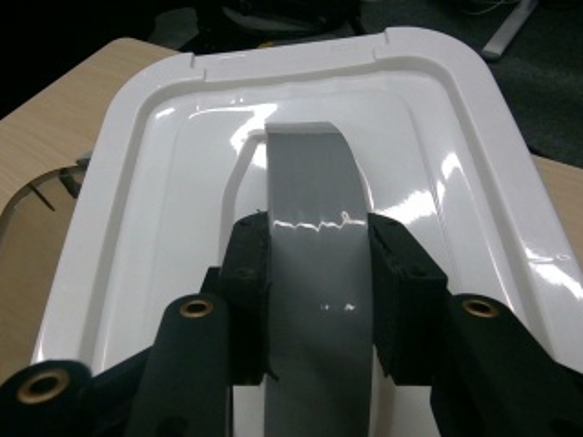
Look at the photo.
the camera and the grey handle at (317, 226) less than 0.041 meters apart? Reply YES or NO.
NO
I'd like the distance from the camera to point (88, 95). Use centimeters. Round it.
54
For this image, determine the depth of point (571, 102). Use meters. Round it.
1.36
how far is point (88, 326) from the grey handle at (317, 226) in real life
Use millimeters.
78
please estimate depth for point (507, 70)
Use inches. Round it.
59
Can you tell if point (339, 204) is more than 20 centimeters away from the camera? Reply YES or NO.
NO
